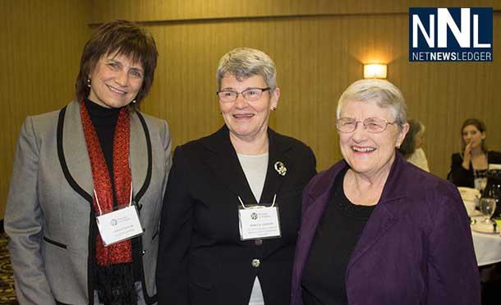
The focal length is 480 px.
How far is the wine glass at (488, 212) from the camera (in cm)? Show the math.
Opposite edges: (487, 197), (487, 223)
Physical span ≈ 19.6 cm
Apparent span = 223 − 197 = 26 px
Distance from the camera = focal length × physical span / apparent span = 480 × 19.6 / 26 = 361.8 cm
